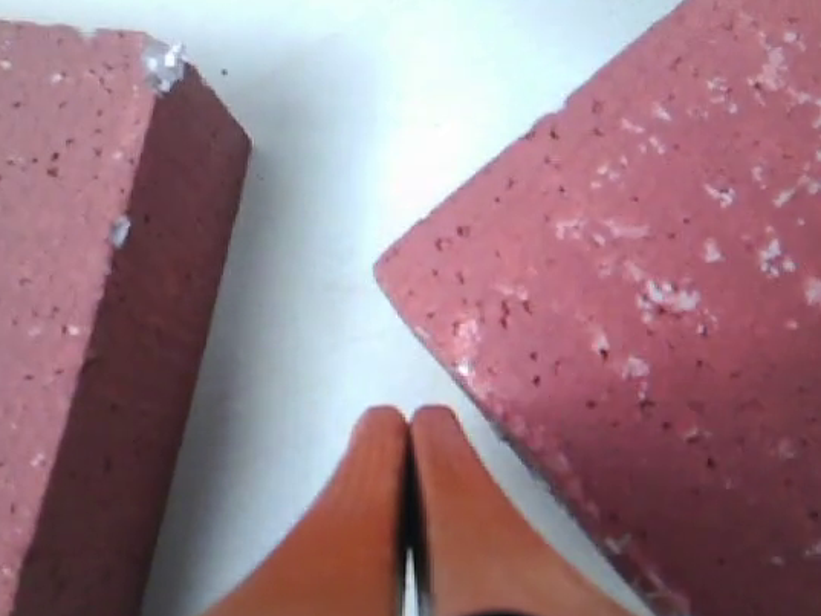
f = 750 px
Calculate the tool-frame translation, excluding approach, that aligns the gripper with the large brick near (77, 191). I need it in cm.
It's 5.9cm to the left and 3.7cm up.

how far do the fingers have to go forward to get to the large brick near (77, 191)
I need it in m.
0.030m in the pointing direction.

